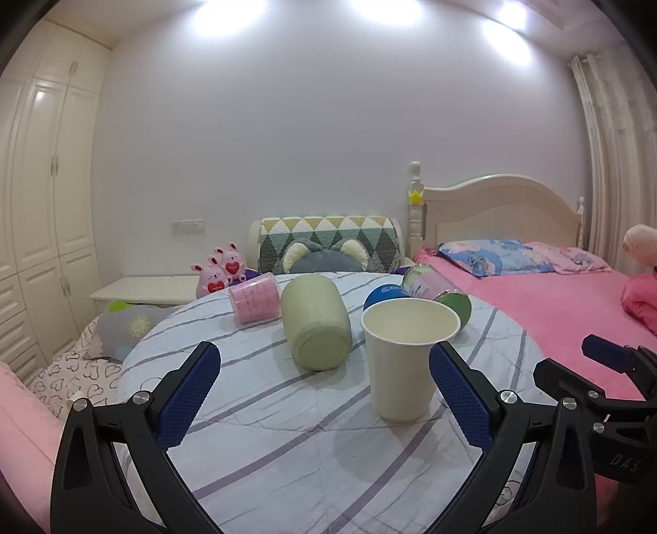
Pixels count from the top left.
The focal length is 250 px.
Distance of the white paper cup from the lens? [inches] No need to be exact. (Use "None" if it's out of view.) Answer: 6 inches
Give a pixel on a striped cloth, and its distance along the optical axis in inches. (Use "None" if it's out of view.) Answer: (263, 443), 6 inches
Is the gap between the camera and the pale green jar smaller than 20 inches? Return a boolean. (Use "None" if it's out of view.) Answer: true
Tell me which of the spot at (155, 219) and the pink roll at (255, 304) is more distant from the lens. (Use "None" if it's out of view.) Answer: the spot at (155, 219)
